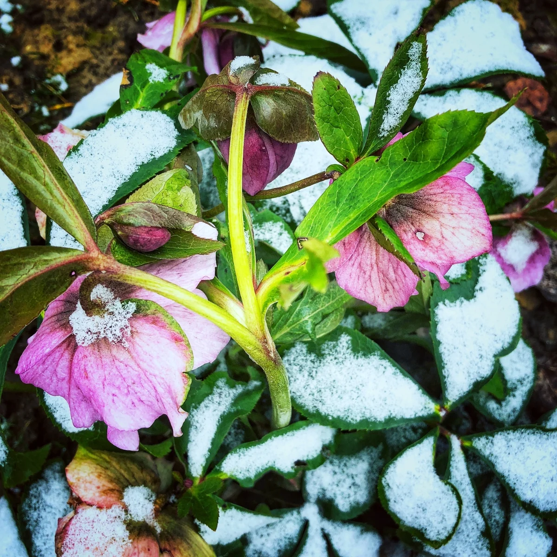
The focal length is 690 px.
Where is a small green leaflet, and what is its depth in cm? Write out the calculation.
Position in the image: (397, 92)
Edge pixels: (367, 155), (421, 35)
Size in pixels = sqrt((421 - 367)^2 + (155 - 35)^2) = 132 px
Real size: about 4.3 cm
Distance = focal length * real size / size in pixels = 690 * 4.3 / 132 = 22.5 cm
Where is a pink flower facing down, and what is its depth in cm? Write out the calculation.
Position in the image: (124, 352)
Edge pixels: (47, 392), (212, 276)
Size in pixels = sqrt((212 - 47)^2 + (392 - 276)^2) = 202 px
Real size: about 6.7 cm
Distance = focal length * real size / size in pixels = 690 * 6.7 / 202 = 22.9 cm
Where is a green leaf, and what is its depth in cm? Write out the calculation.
Position in the image: (299, 43)
Edge pixels: (209, 23), (365, 64)
Size in pixels = sqrt((365 - 209)^2 + (64 - 23)^2) = 161 px
Real size: about 7.8 cm
Distance = focal length * real size / size in pixels = 690 * 7.8 / 161 = 33.4 cm
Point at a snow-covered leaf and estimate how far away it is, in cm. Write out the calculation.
Position in the image: (353, 384)
Edge pixels: (283, 359), (437, 414)
Size in pixels = sqrt((437 - 283)^2 + (414 - 359)^2) = 164 px
Real size: about 7.7 cm
Distance = focal length * real size / size in pixels = 690 * 7.7 / 164 = 32.4 cm
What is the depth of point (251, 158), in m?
0.259
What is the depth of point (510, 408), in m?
0.355
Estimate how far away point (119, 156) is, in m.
0.302
